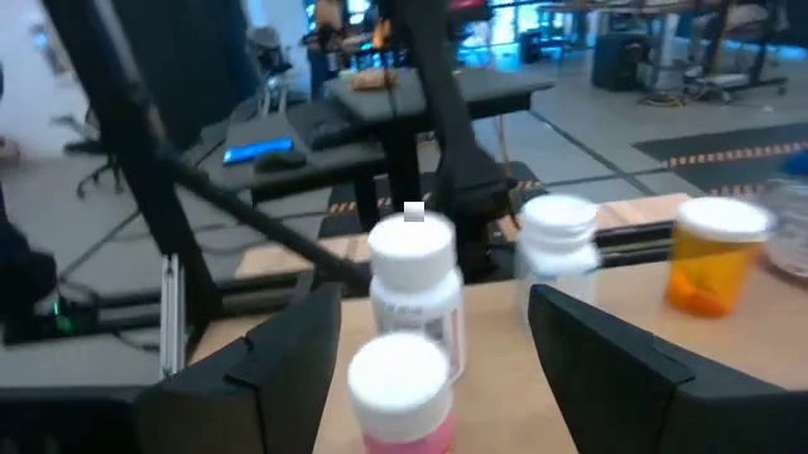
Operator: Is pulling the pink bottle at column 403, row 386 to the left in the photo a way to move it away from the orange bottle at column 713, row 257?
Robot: yes
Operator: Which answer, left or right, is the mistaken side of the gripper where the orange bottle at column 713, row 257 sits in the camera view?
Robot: left
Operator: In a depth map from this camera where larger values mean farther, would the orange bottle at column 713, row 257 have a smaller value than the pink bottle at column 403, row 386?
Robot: no
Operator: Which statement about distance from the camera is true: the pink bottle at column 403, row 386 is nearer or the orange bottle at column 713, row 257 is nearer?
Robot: the pink bottle is nearer
